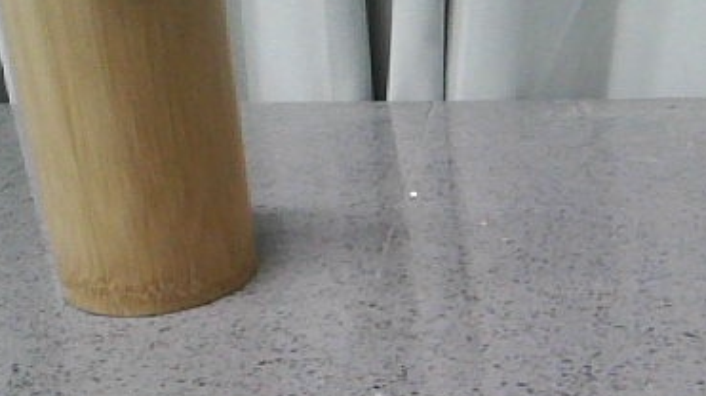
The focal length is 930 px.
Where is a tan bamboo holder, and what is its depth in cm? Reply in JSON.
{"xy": [120, 52], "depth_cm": 32.3}
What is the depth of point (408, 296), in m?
0.380
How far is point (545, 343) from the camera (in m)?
0.340
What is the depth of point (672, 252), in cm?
41.3
